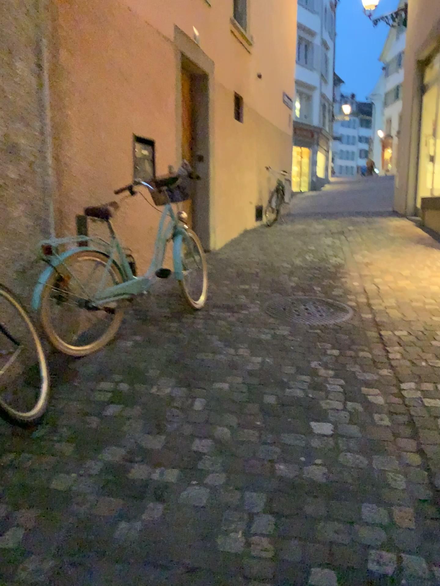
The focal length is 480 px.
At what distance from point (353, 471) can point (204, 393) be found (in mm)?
834

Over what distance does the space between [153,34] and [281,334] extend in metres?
2.97

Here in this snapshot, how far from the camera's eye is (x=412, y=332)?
3.22m

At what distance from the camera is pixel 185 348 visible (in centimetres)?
294

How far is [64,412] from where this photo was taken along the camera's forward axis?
2260 millimetres

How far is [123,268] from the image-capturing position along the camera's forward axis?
3158 mm

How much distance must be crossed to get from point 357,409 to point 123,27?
329cm

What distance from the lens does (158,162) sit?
4617 mm

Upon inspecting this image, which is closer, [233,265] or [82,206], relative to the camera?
[82,206]

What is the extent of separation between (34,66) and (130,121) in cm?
135

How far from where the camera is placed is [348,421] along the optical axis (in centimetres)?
220

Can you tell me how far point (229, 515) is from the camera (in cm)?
164

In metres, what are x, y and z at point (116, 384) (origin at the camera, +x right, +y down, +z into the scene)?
(-0.53, 0.51, 2.51)

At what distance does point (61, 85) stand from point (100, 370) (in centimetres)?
176

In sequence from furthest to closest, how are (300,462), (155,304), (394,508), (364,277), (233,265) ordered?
1. (233,265)
2. (364,277)
3. (155,304)
4. (300,462)
5. (394,508)

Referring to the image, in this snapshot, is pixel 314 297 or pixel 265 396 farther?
pixel 314 297

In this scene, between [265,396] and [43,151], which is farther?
[43,151]

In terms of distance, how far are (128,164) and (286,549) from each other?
327 cm

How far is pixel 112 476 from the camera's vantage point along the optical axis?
1.84 meters

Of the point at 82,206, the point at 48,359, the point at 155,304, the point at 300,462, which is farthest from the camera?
the point at 155,304

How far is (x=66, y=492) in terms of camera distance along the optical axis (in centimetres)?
175

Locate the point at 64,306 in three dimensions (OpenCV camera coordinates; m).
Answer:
(-0.98, 0.13, 3.06)

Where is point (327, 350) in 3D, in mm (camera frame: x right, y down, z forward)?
(663, 389, 2949)
